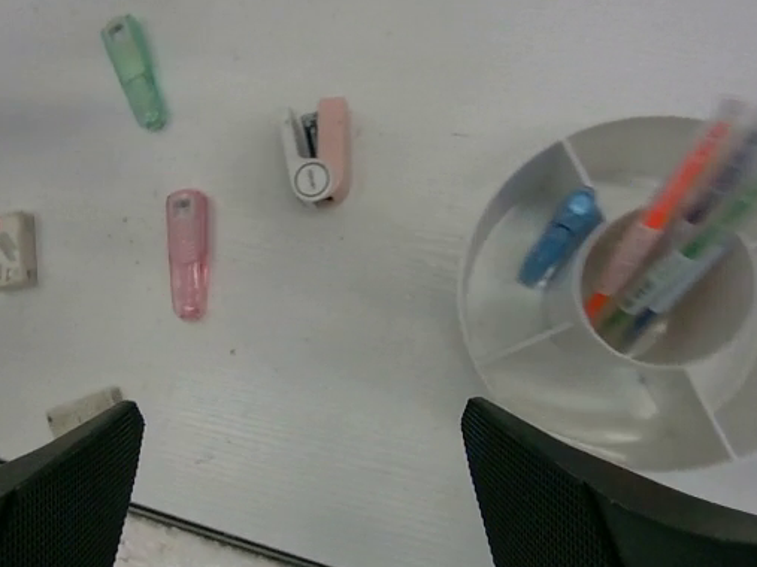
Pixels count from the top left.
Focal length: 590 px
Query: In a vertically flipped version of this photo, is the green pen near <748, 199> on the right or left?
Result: right
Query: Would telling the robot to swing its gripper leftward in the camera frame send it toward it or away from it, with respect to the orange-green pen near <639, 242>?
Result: away from it
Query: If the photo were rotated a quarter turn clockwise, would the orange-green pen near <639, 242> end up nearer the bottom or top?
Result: bottom
